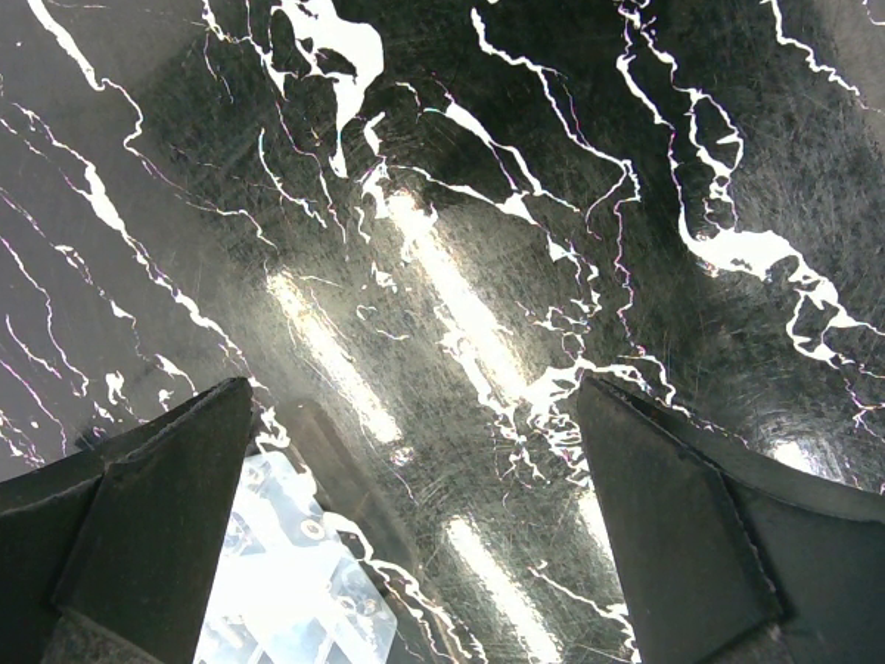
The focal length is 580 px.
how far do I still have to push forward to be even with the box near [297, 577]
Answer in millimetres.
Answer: 14 mm
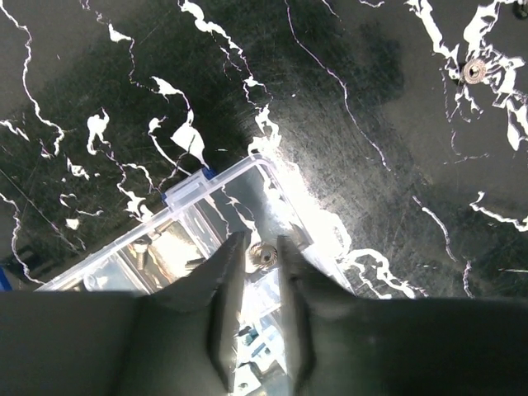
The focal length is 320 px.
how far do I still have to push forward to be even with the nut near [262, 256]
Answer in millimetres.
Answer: 17 mm
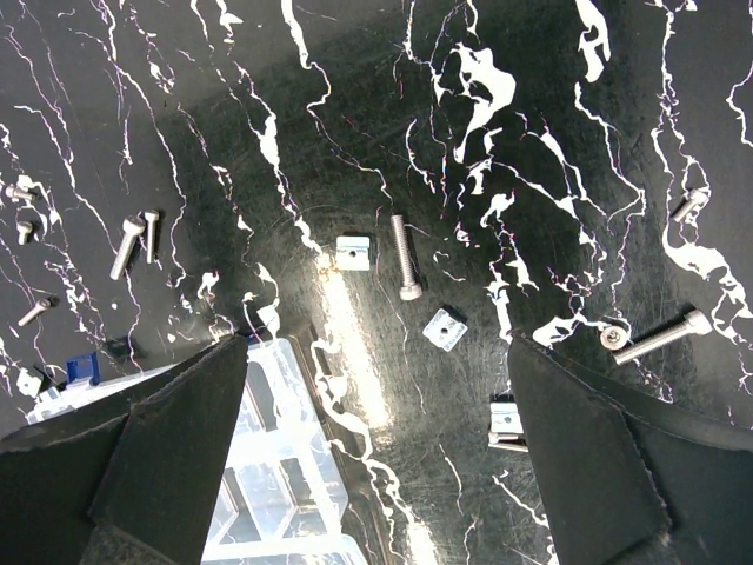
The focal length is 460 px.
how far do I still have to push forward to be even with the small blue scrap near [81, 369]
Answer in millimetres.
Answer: 85 mm
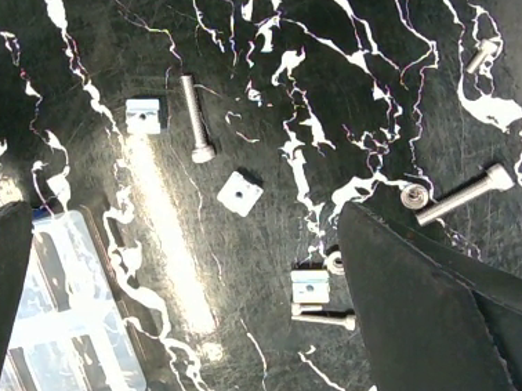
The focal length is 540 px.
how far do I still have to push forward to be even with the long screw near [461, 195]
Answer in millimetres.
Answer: 74 mm
